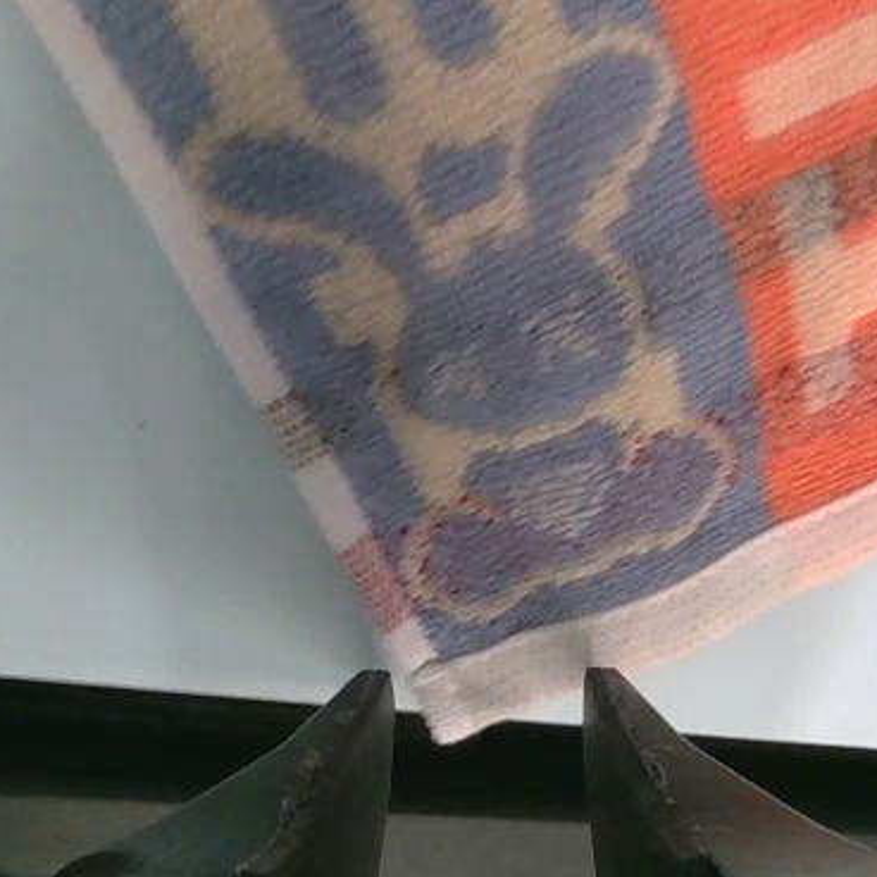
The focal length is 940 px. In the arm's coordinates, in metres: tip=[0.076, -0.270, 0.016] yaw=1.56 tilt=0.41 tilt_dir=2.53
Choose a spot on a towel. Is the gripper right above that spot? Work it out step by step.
Towel: pixel (625, 311)
Where the gripper would land: (461, 668)
Offset right in the picture ≈ 0.023 m
Offset up in the picture ≈ 0.056 m
Picture right, in the arm's axes = (cos(yaw), sin(yaw)) = (cos(1.56), sin(1.56)) = (0.011, 1.000)
Picture up, in the arm's axes = (-sin(yaw), cos(yaw)) = (-1.000, 0.011)
Move = offset right × picture right + offset up × picture up = 0.023 × (0.011, 1.000) + 0.056 × (-1.000, 0.011) = (-0.056, 0.024) m
New position = tip + move = (0.076, -0.270) + (-0.056, 0.024) = (0.020, -0.246) m
Distance to move = √((-0.056)² + 0.024²) = 0.061 m
Lined up (within 0.02 m)? 0.061 ≥ 0.02, so no
